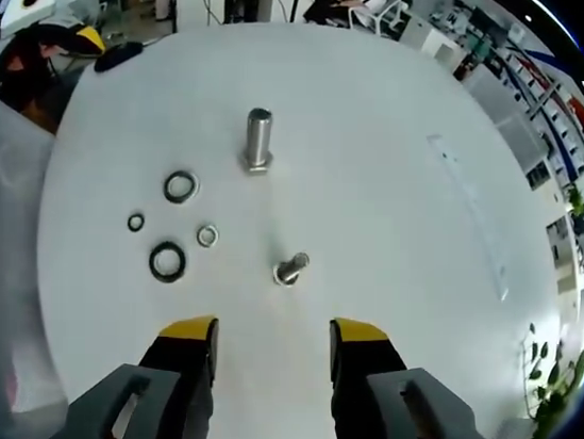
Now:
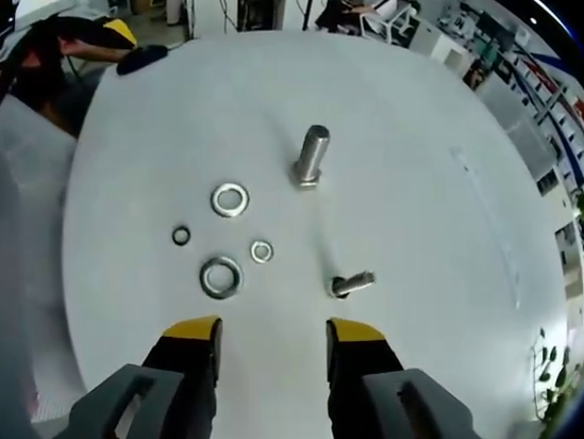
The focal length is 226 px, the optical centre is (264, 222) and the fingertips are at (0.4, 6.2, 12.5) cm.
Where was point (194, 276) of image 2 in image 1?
[144, 260]
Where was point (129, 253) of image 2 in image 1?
[91, 240]
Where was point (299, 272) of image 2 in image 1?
[244, 256]
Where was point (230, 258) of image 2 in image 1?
[178, 242]
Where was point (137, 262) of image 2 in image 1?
[98, 249]
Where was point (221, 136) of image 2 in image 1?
[180, 127]
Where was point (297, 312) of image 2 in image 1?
[245, 298]
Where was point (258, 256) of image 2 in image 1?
[204, 240]
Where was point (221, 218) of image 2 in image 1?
[173, 205]
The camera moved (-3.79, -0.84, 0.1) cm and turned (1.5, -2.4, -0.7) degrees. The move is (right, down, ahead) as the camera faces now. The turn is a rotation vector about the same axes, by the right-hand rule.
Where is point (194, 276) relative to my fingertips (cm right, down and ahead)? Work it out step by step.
Match in image 1: (144, 260)
Lens distortion: too large to triangulate
Depth ≈ 17.6 cm
Right of the camera ≈ -5.8 cm
Down from the camera ≈ 4.5 cm
Offset = (right, down, depth) - fingertips = (-5.8, 4.5, 17.6) - (0.4, 6.2, 12.5) = (-6.2, -1.7, 5.1) cm
Would closing now pinch that exact spot? no
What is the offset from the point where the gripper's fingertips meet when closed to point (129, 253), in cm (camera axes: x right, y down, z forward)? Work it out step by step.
Match in image 1: (91, 240)
Lens distortion: too large to triangulate
Depth ≈ 18.0 cm
Right of the camera ≈ -12.4 cm
Down from the camera ≈ 2.8 cm
Offset = (right, down, depth) - fingertips = (-12.4, 2.8, 18.0) - (0.4, 6.2, 12.5) = (-12.8, -3.4, 5.5) cm
Would closing now pinch that exact spot? no
